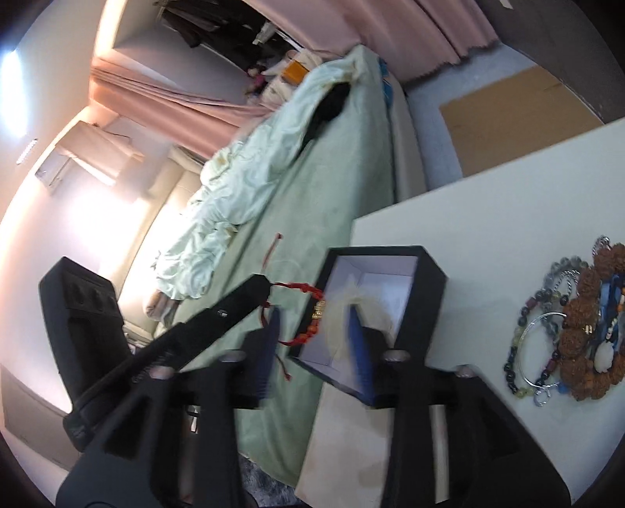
Input: please estimate depth for the box
(in cm)
Output: about 22.7 centimetres
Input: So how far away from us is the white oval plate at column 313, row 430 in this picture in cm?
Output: not in the image
Input: Give the pixel coordinates of the bed.
Output: column 305, row 203
